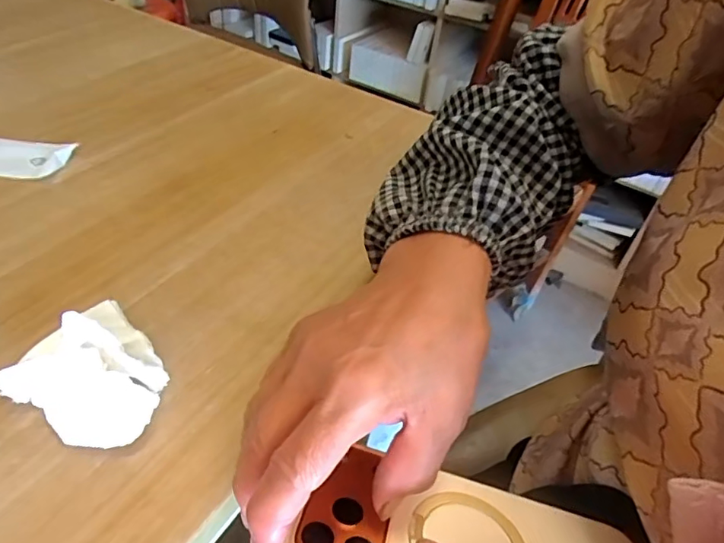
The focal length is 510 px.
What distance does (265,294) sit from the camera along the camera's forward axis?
354 millimetres

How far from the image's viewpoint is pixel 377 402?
7.68 inches

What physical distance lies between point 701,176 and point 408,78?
1301mm

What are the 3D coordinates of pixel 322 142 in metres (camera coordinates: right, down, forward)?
(-0.040, -0.128, 0.507)

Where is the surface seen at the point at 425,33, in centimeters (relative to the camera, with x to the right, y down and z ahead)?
(16.1, -61.5, 134.0)

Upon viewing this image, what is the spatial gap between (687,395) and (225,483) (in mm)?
209

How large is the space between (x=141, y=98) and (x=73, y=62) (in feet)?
0.42

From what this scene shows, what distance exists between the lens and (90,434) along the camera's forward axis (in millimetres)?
257

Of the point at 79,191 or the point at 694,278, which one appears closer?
the point at 694,278

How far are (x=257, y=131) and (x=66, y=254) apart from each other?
8.83 inches

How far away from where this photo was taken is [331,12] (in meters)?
1.58

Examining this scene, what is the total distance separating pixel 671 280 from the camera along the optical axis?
0.22m

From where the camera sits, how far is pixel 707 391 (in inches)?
7.72

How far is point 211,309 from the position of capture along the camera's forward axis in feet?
1.11

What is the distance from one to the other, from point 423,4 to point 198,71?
0.89 m

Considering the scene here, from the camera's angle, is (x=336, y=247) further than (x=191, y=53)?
No

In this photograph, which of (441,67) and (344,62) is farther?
(344,62)

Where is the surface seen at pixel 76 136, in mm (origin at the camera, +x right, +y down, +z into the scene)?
(-273, -129, 474)

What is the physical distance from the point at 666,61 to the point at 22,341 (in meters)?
0.38

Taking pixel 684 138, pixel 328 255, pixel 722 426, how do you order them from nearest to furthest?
1. pixel 722 426
2. pixel 684 138
3. pixel 328 255

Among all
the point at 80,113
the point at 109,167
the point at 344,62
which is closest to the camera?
the point at 109,167

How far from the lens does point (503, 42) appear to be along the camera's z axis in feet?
3.76

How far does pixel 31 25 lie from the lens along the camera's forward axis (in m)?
0.65
